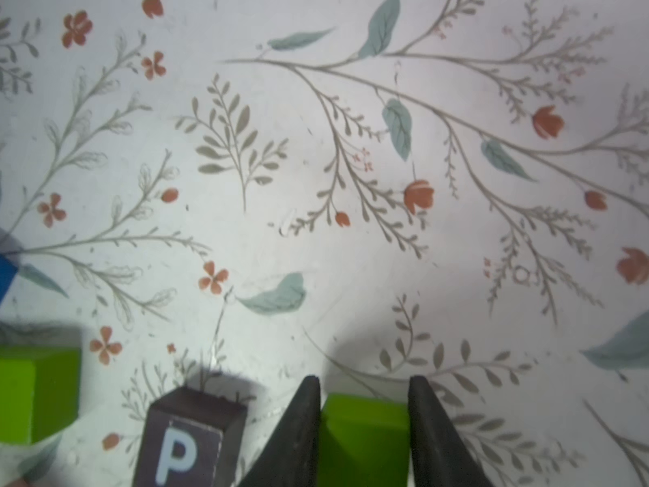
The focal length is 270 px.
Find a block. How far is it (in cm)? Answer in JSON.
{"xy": [193, 430], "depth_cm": 9.3}
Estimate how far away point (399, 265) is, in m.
0.105
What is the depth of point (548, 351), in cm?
9.7
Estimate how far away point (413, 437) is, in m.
0.084
